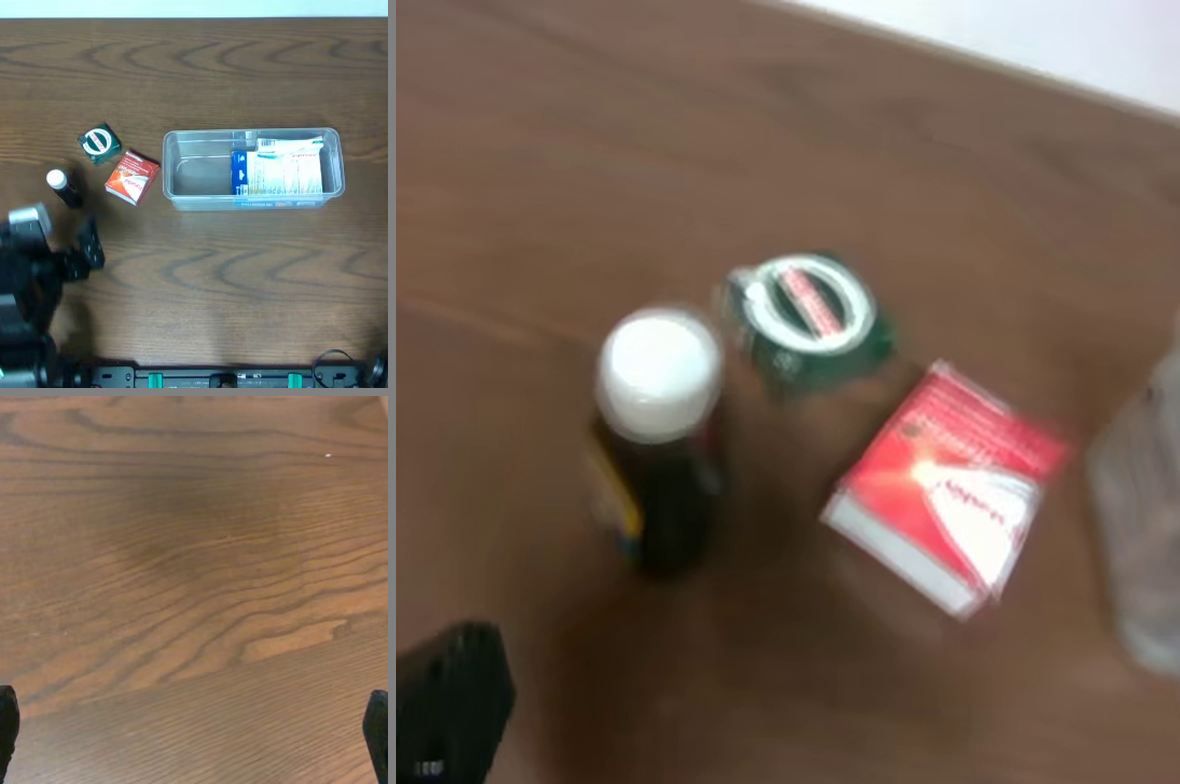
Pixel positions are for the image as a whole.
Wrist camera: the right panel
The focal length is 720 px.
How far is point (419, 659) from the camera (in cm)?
7.8
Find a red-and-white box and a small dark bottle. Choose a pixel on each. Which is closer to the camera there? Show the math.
Red-and-white box: at (949, 480), depth ≈ 28.1 cm
Small dark bottle: at (657, 442), depth ≈ 19.3 cm
Compare the depths: 19.3 < 28.1
Closer to the camera: small dark bottle
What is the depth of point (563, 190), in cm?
36.9
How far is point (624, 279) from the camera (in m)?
0.346
